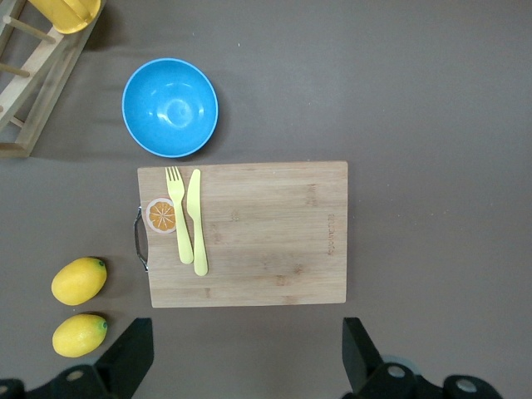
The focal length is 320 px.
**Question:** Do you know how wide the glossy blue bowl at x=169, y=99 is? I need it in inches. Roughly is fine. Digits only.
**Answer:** 5

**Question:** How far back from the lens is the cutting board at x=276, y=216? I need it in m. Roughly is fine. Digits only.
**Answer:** 0.52

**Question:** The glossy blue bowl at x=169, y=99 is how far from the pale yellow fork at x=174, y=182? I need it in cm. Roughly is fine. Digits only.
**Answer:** 13

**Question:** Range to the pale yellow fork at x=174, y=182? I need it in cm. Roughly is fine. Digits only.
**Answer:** 50

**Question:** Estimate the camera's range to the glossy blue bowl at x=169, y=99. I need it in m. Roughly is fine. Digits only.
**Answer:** 0.48

